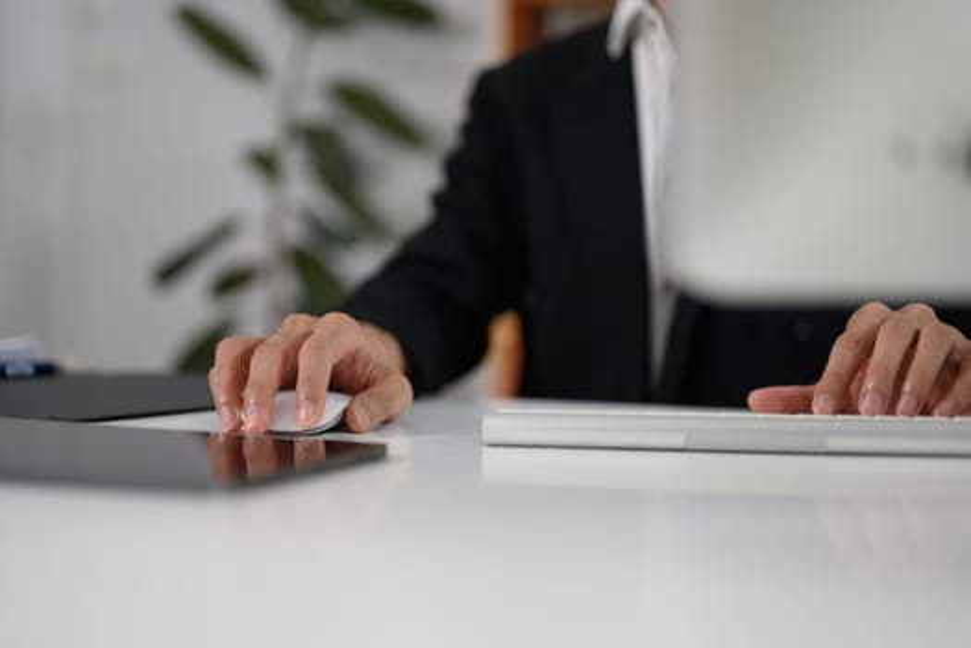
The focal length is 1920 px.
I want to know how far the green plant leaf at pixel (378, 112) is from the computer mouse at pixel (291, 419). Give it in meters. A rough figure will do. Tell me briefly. Just about 1.7 metres.
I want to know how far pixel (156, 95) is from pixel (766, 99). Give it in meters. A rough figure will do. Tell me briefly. Just about 2.3 metres.
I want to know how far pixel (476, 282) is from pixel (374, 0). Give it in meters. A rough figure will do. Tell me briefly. Just about 1.1 metres.
